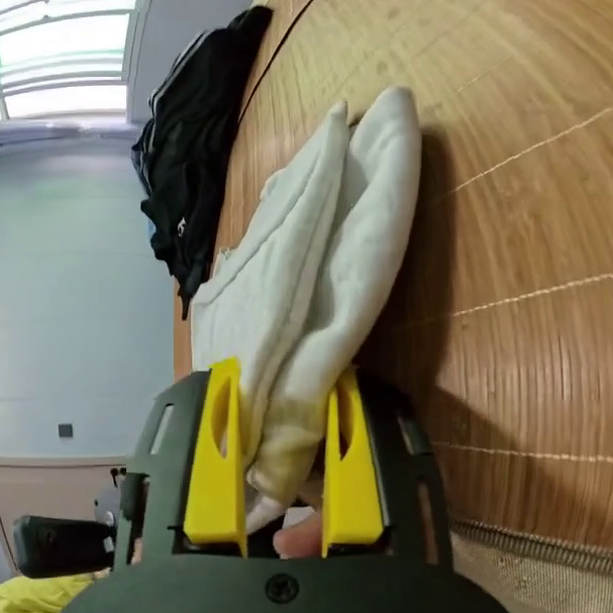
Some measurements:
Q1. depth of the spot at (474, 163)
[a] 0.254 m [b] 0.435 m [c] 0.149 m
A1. [c] 0.149 m

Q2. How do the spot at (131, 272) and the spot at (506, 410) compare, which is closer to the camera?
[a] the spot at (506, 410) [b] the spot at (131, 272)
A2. [a] the spot at (506, 410)

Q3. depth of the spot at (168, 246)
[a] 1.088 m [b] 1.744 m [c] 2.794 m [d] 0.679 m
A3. [a] 1.088 m

